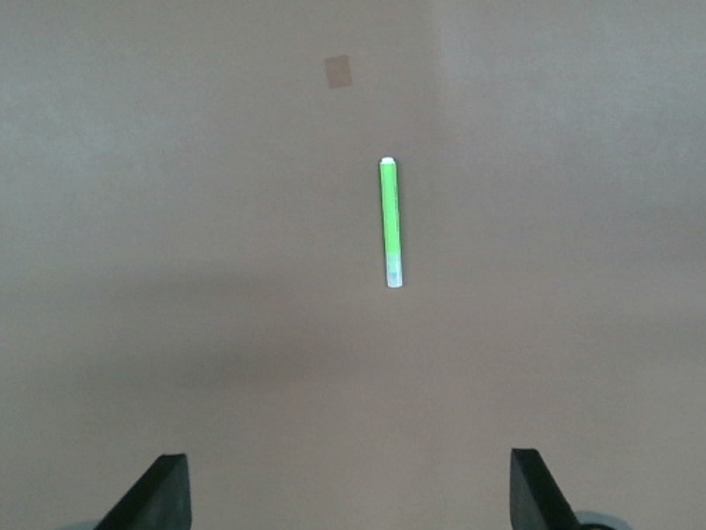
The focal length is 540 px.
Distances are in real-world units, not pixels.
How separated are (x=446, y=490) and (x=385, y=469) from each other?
0.072 metres

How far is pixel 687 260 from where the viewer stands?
1.765 ft

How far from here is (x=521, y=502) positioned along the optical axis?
5.37 inches

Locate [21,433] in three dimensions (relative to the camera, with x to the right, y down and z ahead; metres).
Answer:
(-0.375, 0.191, 0.639)

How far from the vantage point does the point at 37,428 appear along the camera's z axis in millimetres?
636

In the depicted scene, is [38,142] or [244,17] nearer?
[244,17]

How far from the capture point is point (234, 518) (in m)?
0.635

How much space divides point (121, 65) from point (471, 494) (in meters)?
0.590

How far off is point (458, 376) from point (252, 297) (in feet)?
0.775

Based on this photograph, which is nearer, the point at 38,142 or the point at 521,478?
the point at 521,478

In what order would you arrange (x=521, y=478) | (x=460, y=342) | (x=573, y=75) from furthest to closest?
(x=460, y=342) → (x=573, y=75) → (x=521, y=478)

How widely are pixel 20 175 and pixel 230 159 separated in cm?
22.5

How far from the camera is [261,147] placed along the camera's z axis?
1.835 feet

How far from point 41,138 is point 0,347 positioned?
0.236 m

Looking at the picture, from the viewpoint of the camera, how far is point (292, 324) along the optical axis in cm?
58.9

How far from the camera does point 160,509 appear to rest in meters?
0.135

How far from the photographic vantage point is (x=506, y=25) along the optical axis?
516 millimetres

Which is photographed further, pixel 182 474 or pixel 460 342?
pixel 460 342

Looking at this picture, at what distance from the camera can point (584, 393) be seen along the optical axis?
0.572 m

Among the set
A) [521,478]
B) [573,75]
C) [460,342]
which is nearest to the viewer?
[521,478]

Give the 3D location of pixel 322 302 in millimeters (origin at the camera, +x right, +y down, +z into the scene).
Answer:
(-31, 39, 581)

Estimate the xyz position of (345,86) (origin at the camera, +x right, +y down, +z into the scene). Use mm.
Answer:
(-7, -179, 541)

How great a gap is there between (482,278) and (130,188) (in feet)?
1.243
